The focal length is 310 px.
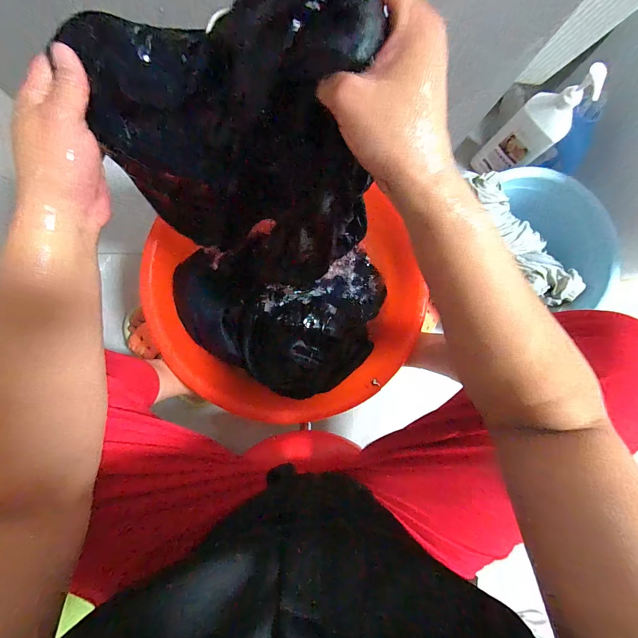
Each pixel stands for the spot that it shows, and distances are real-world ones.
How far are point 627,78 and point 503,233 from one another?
0.403m

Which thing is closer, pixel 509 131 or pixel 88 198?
pixel 88 198

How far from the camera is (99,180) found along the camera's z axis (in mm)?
242

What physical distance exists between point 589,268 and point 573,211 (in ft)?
0.424

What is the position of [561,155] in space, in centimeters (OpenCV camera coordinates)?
(52.9, -35.7, 68.4)

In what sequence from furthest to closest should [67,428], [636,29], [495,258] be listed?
[636,29] > [67,428] > [495,258]

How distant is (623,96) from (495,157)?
0.824 ft

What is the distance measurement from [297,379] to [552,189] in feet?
2.338

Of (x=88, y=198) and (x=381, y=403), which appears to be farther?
(x=381, y=403)

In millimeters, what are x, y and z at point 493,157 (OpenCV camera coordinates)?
(404, -374, 724)

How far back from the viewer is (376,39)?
173 millimetres

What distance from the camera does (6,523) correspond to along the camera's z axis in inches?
7.56

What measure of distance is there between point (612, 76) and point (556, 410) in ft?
2.785

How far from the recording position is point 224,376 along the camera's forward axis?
56.0 centimetres

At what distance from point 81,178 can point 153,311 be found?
1.130ft

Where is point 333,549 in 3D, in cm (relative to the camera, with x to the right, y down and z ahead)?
(1.2, 19.7, 26.8)

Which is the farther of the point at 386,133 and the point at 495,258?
the point at 495,258

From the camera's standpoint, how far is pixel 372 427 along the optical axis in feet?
2.282

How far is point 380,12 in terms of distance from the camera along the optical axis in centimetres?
17.0

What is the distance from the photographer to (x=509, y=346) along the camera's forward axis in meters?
0.215

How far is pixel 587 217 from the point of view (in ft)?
2.182

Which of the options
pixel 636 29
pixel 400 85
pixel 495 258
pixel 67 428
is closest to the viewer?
pixel 400 85

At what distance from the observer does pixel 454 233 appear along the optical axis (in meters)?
0.196
